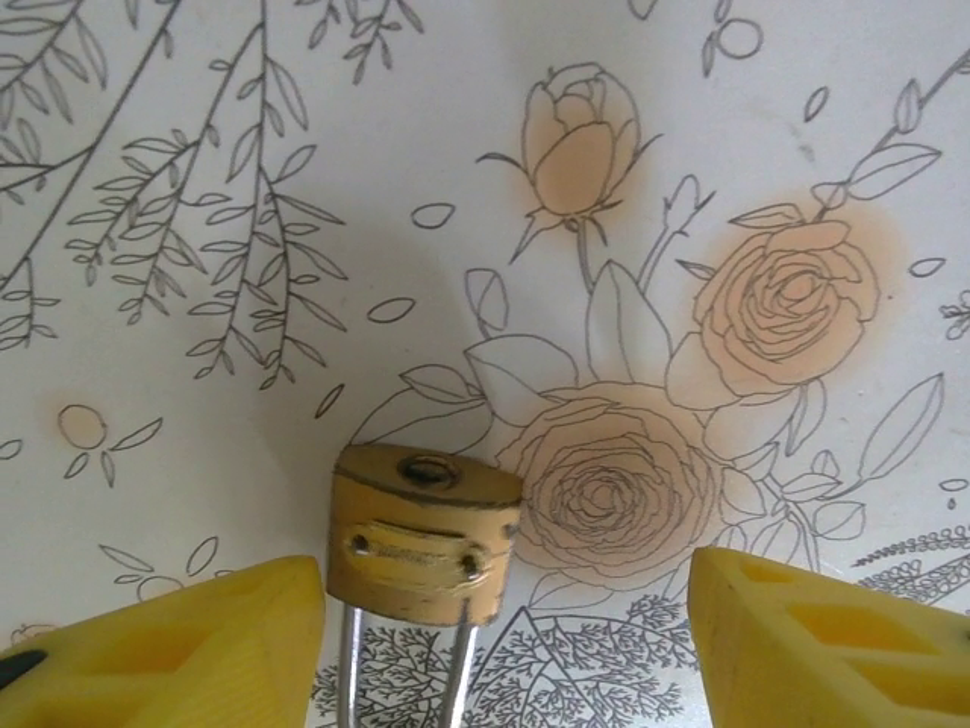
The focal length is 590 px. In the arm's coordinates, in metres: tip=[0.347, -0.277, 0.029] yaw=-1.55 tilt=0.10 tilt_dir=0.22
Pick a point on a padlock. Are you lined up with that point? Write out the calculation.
Padlock: pixel (426, 531)
Spot straight below the gripper: (501, 581)
Gap right in the picture ~ -0.011 m
Gap up in the picture ~ 0.010 m
Picture right, in the arm's axes = (cos(yaw), sin(yaw)) = (cos(-1.55), sin(-1.55)) = (0.021, -1.000)
Picture up, in the arm's axes = (-sin(yaw), cos(yaw)) = (1.000, 0.021)
Move = gap right * picture right + gap up * picture up = -0.011 * (0.021, -1.000) + 0.010 * (1.000, 0.021) = (0.010, 0.011) m
Goal = tip + move = (0.347, -0.277) + (0.010, 0.011) = (0.357, -0.266) m
Length of the move = sqrt(0.010**2 + 0.011**2) = 0.015 m
Lined up (within 0.02 m)? 0.015 < 0.02, so yes
